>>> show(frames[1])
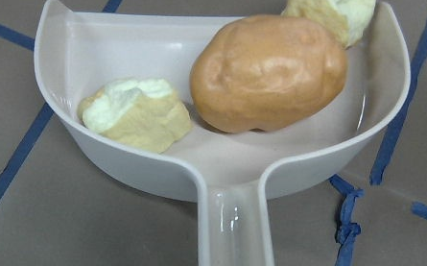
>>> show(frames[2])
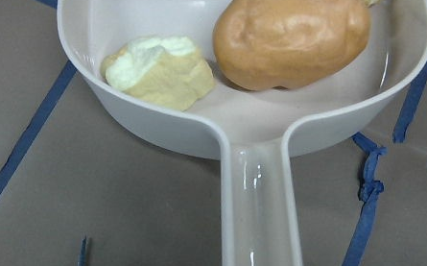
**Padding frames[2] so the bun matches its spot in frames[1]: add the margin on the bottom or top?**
top

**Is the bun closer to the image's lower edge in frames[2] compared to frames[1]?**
no

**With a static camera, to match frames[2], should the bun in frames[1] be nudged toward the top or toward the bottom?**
toward the top

